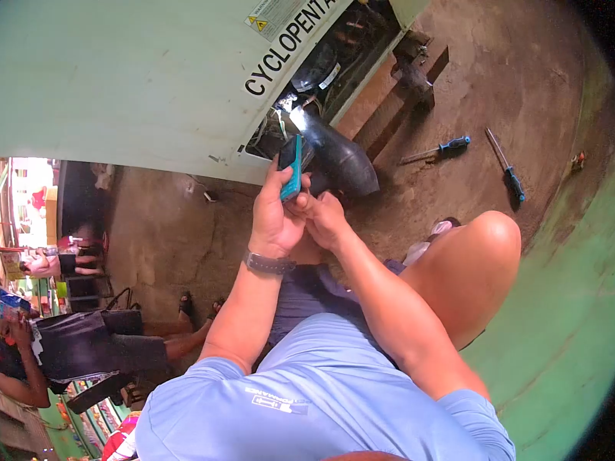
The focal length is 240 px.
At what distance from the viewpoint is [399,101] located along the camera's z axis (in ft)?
1.381

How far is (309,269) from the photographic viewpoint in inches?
23.54

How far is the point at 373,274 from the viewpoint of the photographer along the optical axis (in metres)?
0.361

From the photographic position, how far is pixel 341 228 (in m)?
0.405

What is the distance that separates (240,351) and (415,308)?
0.947 feet

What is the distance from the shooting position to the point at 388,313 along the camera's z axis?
1.068 feet

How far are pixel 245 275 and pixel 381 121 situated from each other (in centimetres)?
39.8

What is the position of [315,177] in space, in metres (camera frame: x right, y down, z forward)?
(0.016, -0.100, 0.447)

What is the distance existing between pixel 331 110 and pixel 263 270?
0.373m

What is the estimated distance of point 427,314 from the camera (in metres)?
0.304

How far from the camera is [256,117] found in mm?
327

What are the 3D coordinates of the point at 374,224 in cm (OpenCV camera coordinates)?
(23.1, -2.0, 79.8)

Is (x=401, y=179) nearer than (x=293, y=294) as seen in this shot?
No

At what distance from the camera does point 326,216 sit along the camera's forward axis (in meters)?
0.410

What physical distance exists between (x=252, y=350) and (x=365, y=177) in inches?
14.07

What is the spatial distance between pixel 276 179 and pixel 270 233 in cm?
7.6

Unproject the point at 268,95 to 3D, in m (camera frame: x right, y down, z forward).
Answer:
(-0.055, -0.202, 0.309)

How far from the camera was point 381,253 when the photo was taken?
30.81 inches

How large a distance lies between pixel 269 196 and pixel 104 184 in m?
3.456

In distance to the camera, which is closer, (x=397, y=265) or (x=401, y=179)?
(x=397, y=265)
